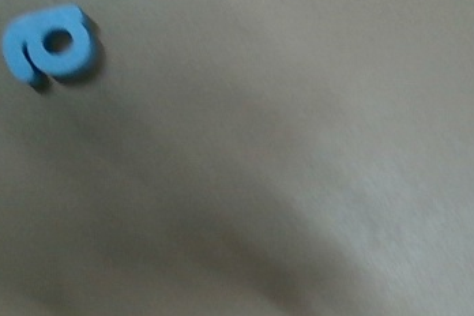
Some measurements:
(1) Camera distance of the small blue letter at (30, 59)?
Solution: ~20.1 cm.
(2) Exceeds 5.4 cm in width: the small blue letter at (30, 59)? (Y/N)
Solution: N.
